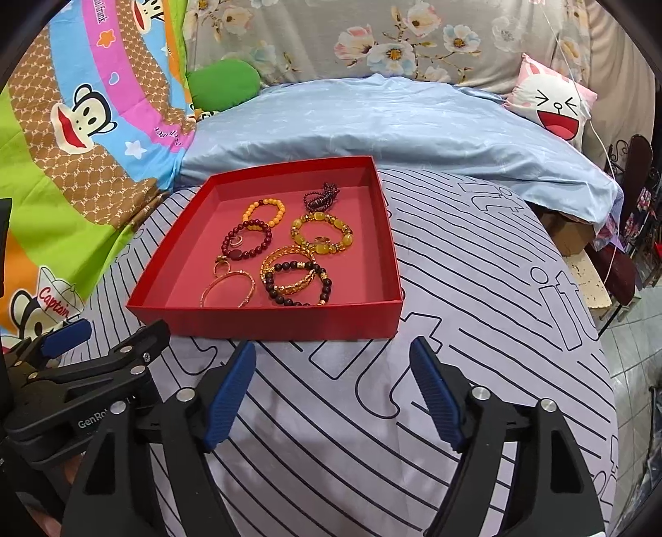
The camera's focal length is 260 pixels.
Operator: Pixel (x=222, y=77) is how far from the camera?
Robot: 77.6 cm
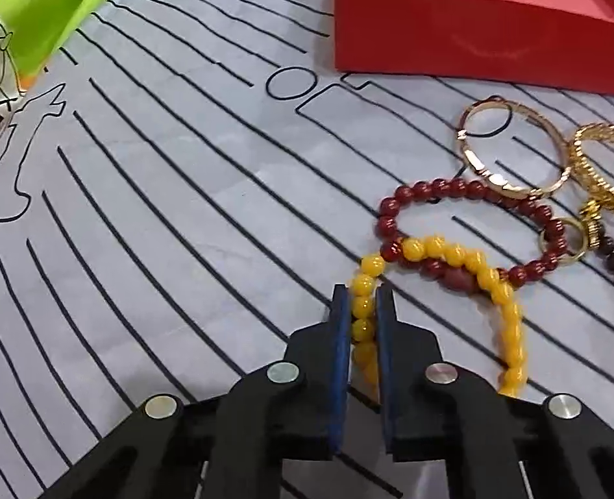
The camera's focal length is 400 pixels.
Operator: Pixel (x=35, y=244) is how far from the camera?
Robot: 15.0 cm
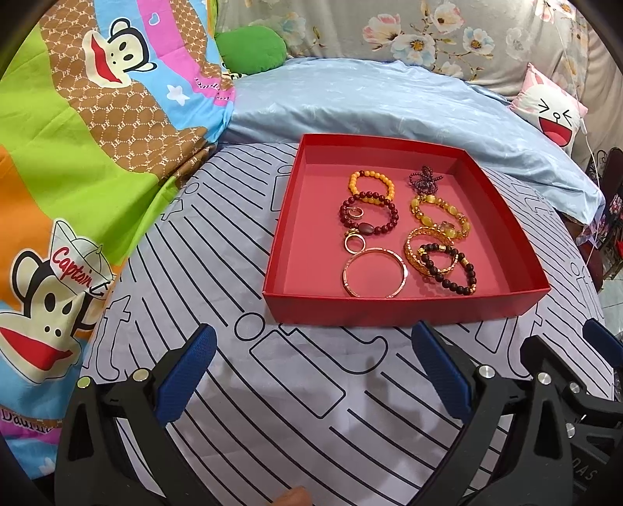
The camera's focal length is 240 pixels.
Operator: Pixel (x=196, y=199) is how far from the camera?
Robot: 29.7 cm
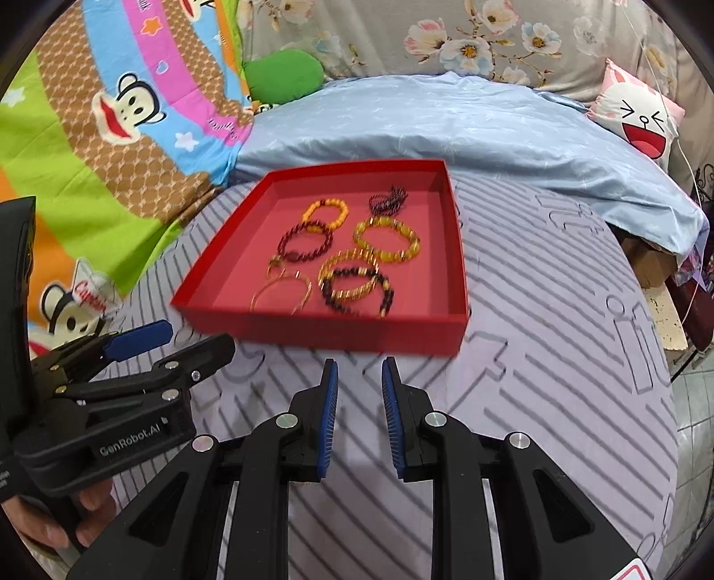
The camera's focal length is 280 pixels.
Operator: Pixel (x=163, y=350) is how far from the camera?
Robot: 23.9 cm
